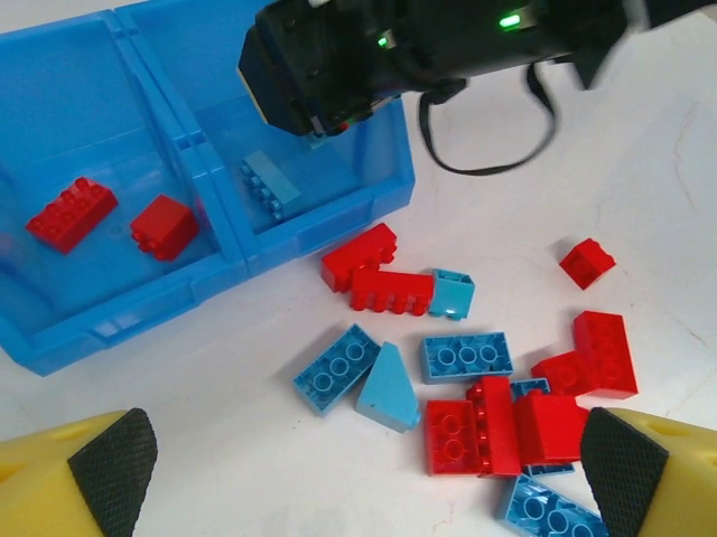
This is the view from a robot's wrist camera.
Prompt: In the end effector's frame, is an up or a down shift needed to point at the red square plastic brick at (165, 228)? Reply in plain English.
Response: In the gripper frame, the vertical direction toward the red square plastic brick at (165, 228) is down.

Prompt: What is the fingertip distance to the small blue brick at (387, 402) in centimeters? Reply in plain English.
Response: The distance separating the small blue brick at (387, 402) from the fingertips is 20.9 centimetres.

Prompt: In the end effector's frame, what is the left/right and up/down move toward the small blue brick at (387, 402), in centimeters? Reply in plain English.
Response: To line the gripper up with the small blue brick at (387, 402) in its own frame, it should move 1.6 centimetres right and 13.7 centimetres down.

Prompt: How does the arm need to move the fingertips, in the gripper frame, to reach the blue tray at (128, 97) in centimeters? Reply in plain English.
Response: To land the fingertips on the blue tray at (128, 97), translate the gripper 22.0 centimetres left, 3.9 centimetres up and 36.6 centimetres forward.

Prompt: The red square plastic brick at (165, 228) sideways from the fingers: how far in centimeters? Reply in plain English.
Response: The lateral shift required before the jaws line up with the red square plastic brick at (165, 228) is 15.7 centimetres left.

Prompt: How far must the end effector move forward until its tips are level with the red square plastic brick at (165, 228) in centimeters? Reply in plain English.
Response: The approach-axis offset between the TCP and the red square plastic brick at (165, 228) is 25.7 centimetres.

